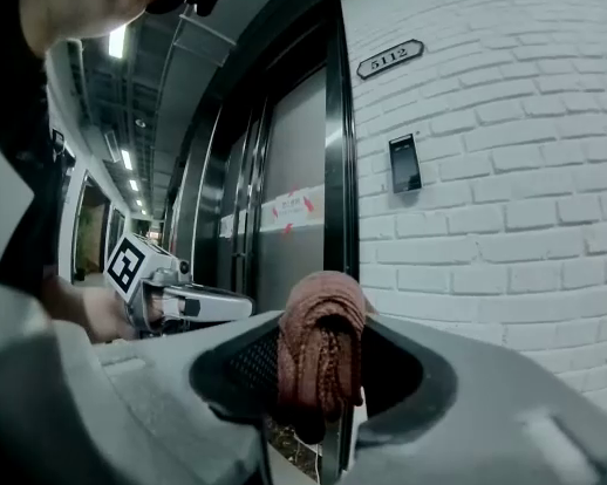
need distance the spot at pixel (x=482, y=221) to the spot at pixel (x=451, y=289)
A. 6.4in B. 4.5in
A.
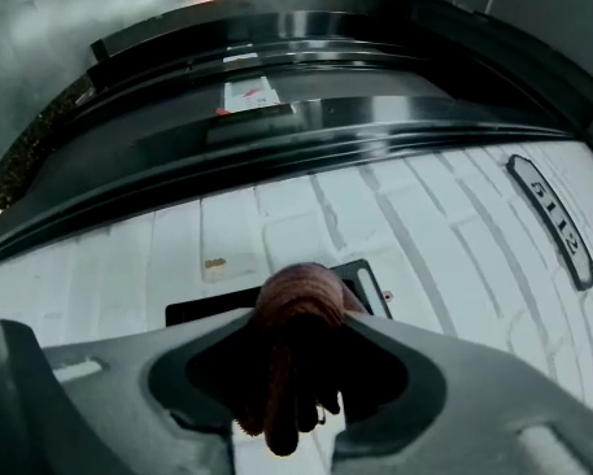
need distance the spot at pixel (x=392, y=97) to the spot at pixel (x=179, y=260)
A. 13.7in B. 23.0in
A.
